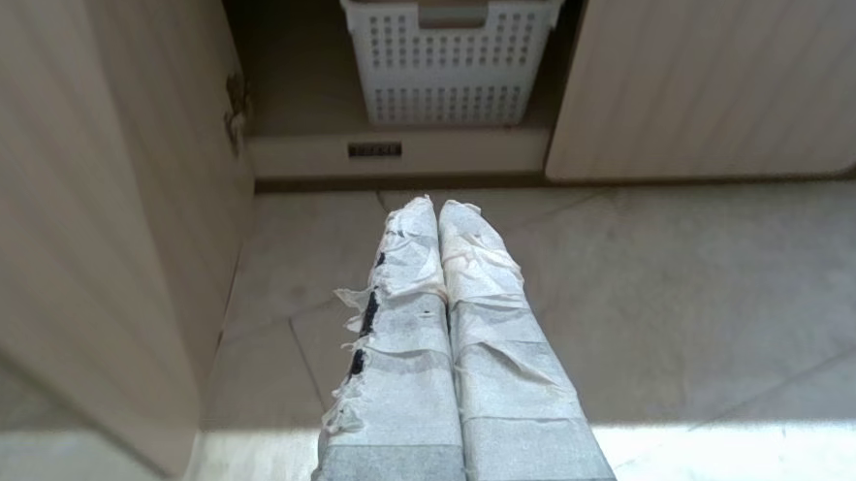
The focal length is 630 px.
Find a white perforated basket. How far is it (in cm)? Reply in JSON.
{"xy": [445, 76], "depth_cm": 80.0}
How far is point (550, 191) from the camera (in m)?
0.91
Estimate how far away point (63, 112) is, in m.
0.43
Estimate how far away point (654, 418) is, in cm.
72.3
